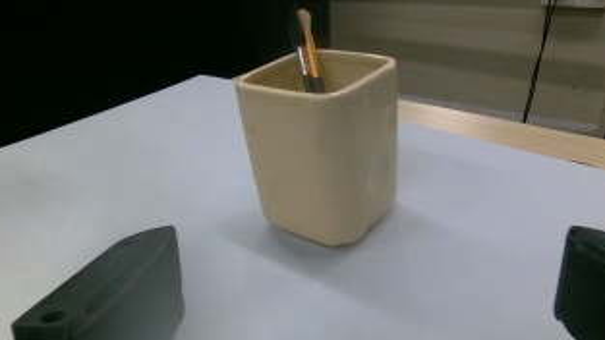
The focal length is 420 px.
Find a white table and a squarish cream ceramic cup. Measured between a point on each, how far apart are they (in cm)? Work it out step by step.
White table: pixel (464, 323), depth: about 23.0 cm
Squarish cream ceramic cup: pixel (321, 145), depth: about 23.7 cm
Offset across the image: about 12.6 cm
Depth offset = 23.7 - 23.0 = 0.7 cm
Straight-line distance = sqrt(offset across the image^2 + depth offset^2) = sqrt(12.6^2 + 0.7^2) = 12.6 cm
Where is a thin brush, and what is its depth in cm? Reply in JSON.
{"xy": [308, 45], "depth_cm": 29.4}
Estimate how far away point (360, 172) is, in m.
0.258
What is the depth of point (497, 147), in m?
0.385
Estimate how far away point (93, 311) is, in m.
0.061
